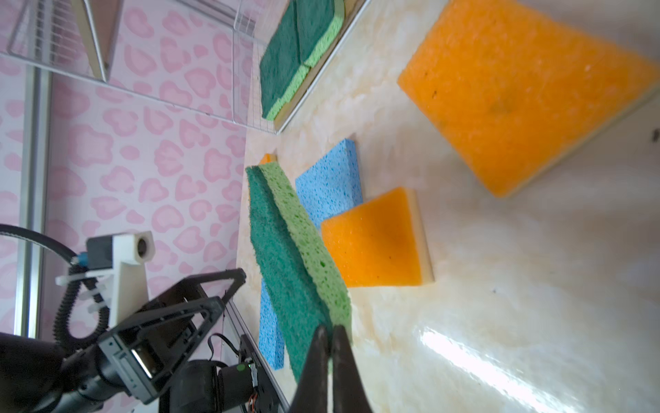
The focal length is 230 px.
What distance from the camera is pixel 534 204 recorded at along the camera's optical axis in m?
0.127

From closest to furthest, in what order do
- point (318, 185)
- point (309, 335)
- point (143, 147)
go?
point (309, 335) < point (318, 185) < point (143, 147)

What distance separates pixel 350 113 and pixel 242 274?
0.235 m

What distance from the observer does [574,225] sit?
11.4 centimetres

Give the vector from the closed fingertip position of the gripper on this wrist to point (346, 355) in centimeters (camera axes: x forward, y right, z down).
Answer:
(-1.9, 0.7, -0.5)

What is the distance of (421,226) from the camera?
0.593ft

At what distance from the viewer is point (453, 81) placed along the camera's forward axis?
0.148m

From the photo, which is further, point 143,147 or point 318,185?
point 143,147

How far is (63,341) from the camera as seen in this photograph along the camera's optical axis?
0.221 meters

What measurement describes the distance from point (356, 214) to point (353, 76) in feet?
0.505

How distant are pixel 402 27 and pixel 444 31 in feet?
0.232

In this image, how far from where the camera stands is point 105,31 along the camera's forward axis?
27.9 centimetres

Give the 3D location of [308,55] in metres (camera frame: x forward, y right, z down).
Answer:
(0.292, -0.025, -0.180)

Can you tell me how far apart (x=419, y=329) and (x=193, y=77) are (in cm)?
74.7

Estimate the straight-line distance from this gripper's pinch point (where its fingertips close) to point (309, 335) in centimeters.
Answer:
1.1

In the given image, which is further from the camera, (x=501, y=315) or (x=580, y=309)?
(x=501, y=315)

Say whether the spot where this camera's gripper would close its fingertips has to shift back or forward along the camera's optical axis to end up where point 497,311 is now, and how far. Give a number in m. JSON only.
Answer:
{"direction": "forward", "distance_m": 0.044}

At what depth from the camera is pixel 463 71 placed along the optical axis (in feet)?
0.468

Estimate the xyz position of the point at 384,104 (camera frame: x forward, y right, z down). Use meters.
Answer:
(0.222, 0.054, -0.093)

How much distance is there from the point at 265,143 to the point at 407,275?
1.365 ft

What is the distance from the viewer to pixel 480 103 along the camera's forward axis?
5.28 inches

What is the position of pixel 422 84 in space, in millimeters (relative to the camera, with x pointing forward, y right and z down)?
(166, 68, -83)

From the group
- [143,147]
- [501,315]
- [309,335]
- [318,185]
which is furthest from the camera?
[143,147]

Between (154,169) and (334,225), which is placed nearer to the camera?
(334,225)

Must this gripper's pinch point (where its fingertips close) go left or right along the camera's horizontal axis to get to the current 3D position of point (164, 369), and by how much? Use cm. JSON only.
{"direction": "left", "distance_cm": 13.8}

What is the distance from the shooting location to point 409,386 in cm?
18.3

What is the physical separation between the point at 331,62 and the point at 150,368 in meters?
0.358
